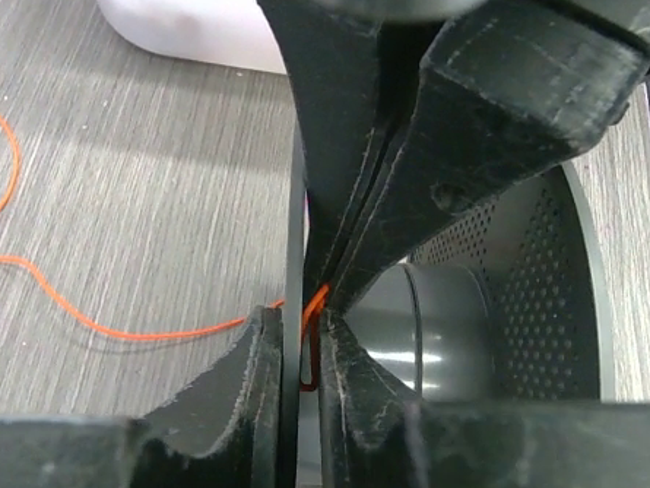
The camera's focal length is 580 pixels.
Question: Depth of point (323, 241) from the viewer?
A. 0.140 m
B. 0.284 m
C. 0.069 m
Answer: A. 0.140 m

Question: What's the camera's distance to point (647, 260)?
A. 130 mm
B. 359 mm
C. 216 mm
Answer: B. 359 mm

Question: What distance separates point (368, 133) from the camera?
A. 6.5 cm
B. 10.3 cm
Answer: B. 10.3 cm

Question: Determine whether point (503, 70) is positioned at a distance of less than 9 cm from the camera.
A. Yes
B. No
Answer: A. Yes

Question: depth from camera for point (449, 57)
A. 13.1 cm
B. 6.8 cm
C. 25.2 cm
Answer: B. 6.8 cm

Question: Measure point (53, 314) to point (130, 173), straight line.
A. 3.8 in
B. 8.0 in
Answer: A. 3.8 in

